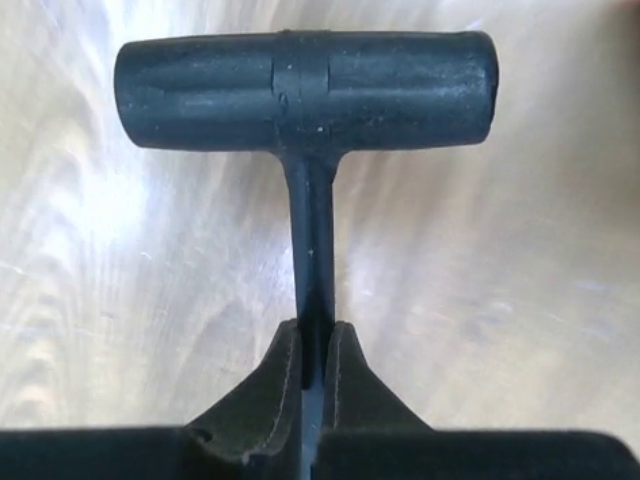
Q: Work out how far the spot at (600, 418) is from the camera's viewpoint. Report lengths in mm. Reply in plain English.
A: Measured from the camera, the spot at (600, 418) is 218 millimetres away.
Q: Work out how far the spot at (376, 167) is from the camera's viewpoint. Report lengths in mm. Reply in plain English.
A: Measured from the camera, the spot at (376, 167) is 181 millimetres away.
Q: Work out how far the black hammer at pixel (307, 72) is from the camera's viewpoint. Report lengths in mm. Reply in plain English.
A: Measured from the camera, the black hammer at pixel (307, 72) is 106 millimetres away.
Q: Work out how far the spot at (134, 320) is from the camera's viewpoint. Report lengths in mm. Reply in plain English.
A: Measured from the camera, the spot at (134, 320) is 207 millimetres away.
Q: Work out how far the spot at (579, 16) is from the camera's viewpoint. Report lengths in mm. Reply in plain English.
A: Measured from the camera, the spot at (579, 16) is 161 millimetres away.
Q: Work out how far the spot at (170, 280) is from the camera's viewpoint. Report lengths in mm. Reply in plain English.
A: Measured from the camera, the spot at (170, 280) is 200 millimetres away.
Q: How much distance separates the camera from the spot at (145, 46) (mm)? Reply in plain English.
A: Seen from the camera, the spot at (145, 46) lies at a depth of 111 millimetres.
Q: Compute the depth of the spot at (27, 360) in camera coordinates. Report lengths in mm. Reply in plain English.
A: The camera depth at the spot at (27, 360) is 216 millimetres.
